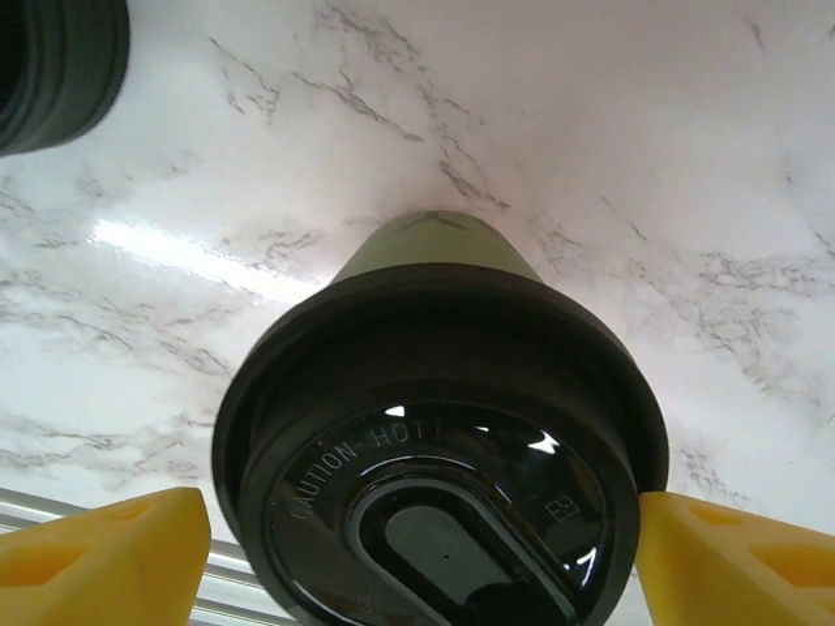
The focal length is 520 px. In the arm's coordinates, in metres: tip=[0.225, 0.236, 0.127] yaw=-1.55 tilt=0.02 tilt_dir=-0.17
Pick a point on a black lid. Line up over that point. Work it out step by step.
Black lid: at (439, 446)
Going straight down, the gripper lands at: (420, 515)
Offset right in the image ≈ 0.003 m
Offset up in the image ≈ 0.018 m
Image right, in the arm's axes = (cos(yaw), sin(yaw)) = (cos(-1.55), sin(-1.55)) = (0.021, -1.000)
Image up, in the arm's axes = (-sin(yaw), cos(yaw)) = (1.000, 0.021)
Move = offset right * image right + offset up * image up = 0.003 * (0.021, -1.000) + 0.018 * (1.000, 0.021) = (0.018, -0.003) m
Goal = tip + move = (0.225, 0.236) + (0.018, -0.003) = (0.243, 0.233) m
Distance to move = sqrt(0.018^2 + (-0.003)^2) = 0.018 m
Lined up before the move (within 0.02 m)? 0.018 < 0.02, so yes
